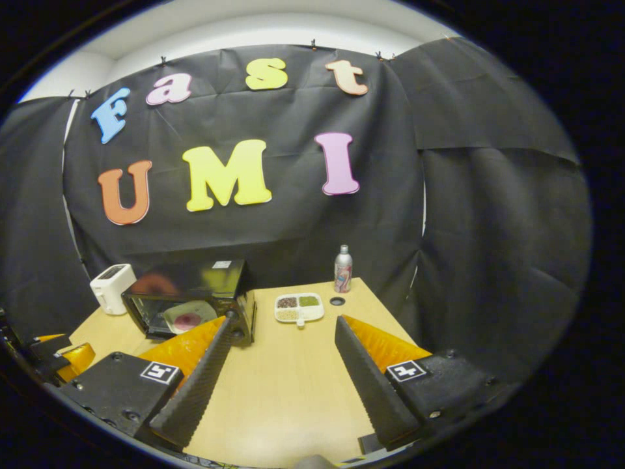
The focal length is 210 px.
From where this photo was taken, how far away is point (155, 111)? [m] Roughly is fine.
That's 0.57 meters.
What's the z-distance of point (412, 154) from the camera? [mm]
Somewhere near 880 millimeters.
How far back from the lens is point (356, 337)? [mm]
Point (356, 337) sits about 114 millimeters away.
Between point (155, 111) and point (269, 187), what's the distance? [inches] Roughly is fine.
Somewhere around 28 inches.
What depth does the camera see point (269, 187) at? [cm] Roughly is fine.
Its depth is about 80 centimeters.
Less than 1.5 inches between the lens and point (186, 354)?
no
